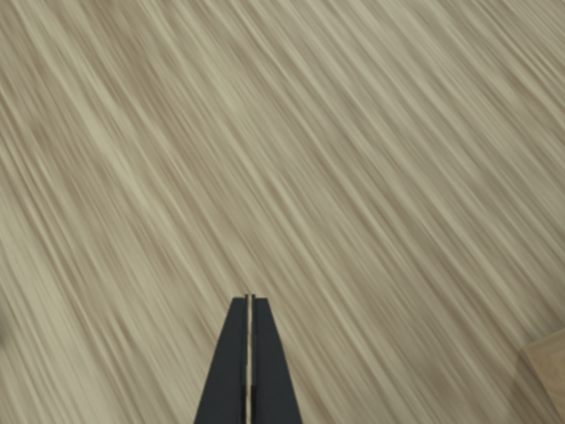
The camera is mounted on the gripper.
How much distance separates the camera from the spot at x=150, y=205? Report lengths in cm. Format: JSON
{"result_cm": 14.5}

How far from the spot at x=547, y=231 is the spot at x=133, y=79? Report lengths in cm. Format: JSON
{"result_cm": 18.1}

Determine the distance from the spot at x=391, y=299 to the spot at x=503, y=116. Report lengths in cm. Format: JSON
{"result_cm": 8.9}

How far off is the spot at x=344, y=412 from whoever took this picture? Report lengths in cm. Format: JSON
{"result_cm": 13.7}

